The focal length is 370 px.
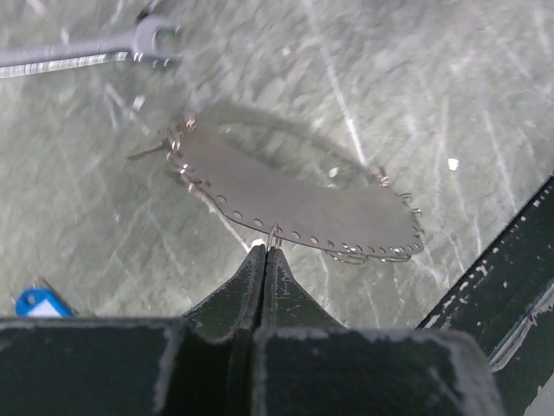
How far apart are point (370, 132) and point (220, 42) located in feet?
0.418

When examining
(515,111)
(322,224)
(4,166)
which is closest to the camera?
(322,224)

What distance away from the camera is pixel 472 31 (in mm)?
317

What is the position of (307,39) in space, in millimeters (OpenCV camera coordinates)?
(23, -126, 279)

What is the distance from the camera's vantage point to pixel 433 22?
307mm

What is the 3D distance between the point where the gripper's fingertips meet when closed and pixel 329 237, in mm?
38

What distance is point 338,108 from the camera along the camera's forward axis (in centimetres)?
28.1

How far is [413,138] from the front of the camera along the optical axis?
0.970 ft

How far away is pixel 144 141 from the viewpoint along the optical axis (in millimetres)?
246

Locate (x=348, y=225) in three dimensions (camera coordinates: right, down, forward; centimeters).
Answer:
(3.7, 0.9, 19.2)

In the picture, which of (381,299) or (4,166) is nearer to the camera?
(4,166)

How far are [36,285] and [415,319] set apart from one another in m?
0.262

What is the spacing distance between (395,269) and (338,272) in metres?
0.047

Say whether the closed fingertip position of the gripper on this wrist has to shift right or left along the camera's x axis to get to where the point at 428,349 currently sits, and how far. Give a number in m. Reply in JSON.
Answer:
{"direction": "right", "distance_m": 0.016}

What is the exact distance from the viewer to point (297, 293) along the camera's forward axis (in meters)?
0.096

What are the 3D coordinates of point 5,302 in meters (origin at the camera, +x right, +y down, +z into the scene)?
(-0.160, 0.056, 0.221)

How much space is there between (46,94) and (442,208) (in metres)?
0.293

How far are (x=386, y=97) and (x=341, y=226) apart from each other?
0.152 metres

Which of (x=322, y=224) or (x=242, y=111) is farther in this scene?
(x=242, y=111)

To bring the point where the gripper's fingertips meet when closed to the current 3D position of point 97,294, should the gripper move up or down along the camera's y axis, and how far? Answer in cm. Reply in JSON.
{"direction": "down", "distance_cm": 3.5}

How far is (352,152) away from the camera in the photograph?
0.282 m

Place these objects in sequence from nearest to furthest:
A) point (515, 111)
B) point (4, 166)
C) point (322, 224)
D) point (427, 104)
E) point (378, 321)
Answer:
point (322, 224) < point (4, 166) < point (378, 321) < point (427, 104) < point (515, 111)

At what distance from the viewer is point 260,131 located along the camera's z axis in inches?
10.45

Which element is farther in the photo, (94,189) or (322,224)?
(94,189)

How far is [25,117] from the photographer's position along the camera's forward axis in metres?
0.230

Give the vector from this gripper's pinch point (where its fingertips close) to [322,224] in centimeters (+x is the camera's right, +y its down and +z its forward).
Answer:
(2.5, -1.1, 3.1)

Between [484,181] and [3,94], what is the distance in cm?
35.4
